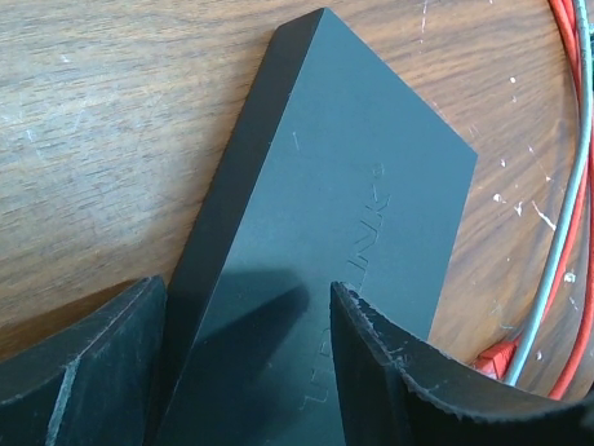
<question>The spot at column 479, row 148 vs the spot at column 65, row 27: is the first one farther from the camera? Write 1 for yes and 0 for no.</question>
<answer>1</answer>
<question>Do you think the spot at column 593, row 9 or the spot at column 397, row 420 is closer to the camera?</question>
<answer>The spot at column 397, row 420.</answer>
<question>Is the spot at column 47, row 148 nearer than 10 centimetres to the camera or not? Write 1 for yes and 0 for no.</question>
<answer>0</answer>
